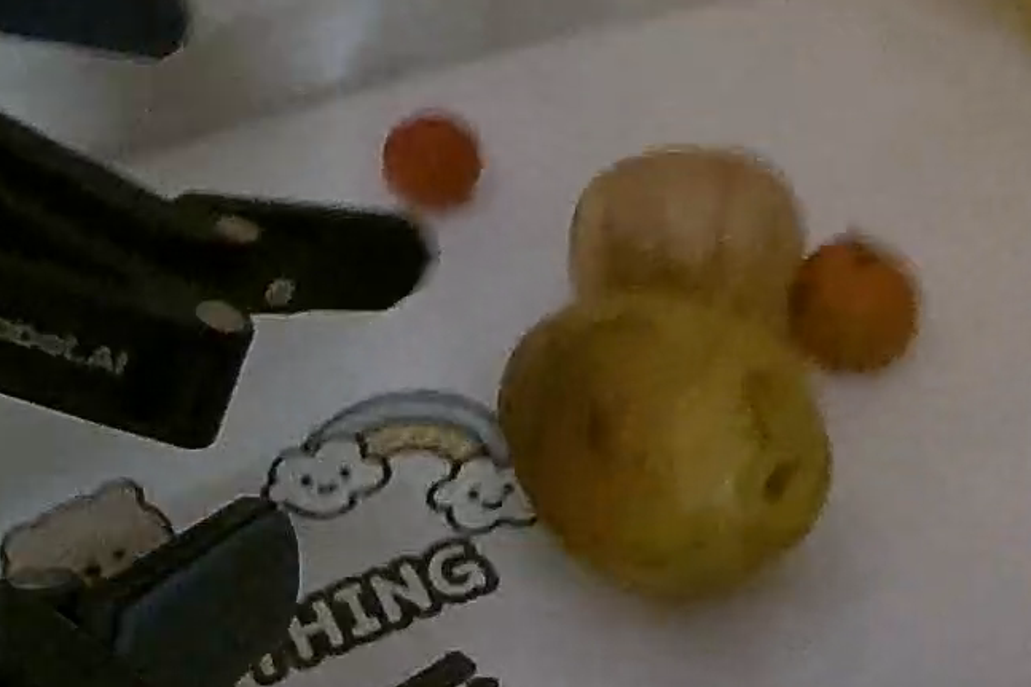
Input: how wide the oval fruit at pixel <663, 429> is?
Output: It's about 5.2 cm across.
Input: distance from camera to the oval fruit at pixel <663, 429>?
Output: Approximately 18.9 cm.
